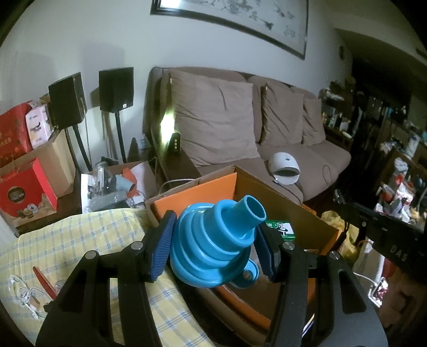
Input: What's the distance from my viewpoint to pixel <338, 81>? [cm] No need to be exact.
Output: Around 209cm
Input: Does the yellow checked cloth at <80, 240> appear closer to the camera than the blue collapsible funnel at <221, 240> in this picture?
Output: No
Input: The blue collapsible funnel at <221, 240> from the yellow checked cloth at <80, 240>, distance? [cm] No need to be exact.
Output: Around 34cm
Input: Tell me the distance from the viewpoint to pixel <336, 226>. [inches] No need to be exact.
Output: Around 25in
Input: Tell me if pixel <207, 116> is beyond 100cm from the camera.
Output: No
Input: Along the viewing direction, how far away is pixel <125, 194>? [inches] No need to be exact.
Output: Around 21in
